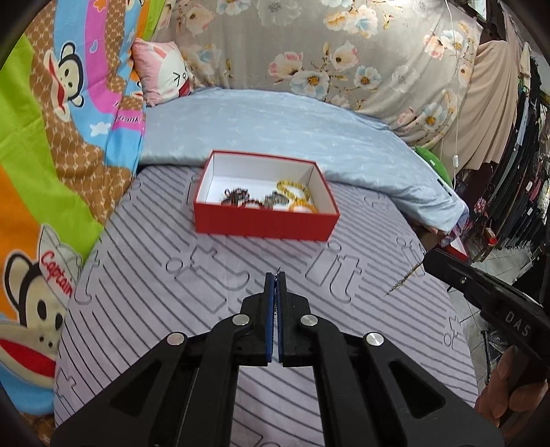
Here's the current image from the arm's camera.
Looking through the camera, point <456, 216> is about 60.8 cm away.
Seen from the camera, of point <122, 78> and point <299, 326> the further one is point <122, 78>.
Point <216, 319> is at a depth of 23.7 cm.
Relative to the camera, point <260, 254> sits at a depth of 32.4 cm.
